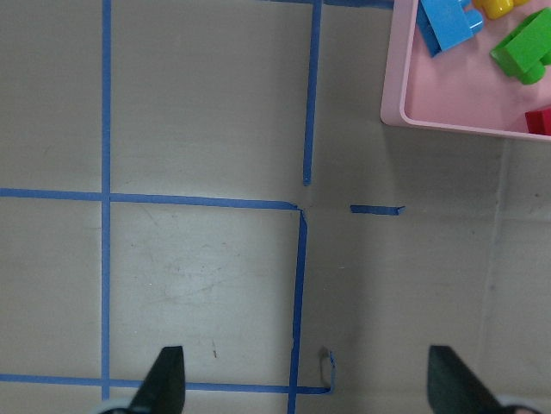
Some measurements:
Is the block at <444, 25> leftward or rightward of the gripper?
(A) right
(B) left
A
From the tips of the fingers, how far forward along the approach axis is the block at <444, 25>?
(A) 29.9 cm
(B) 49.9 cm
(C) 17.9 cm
A
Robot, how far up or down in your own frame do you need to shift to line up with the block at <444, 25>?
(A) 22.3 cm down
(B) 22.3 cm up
B
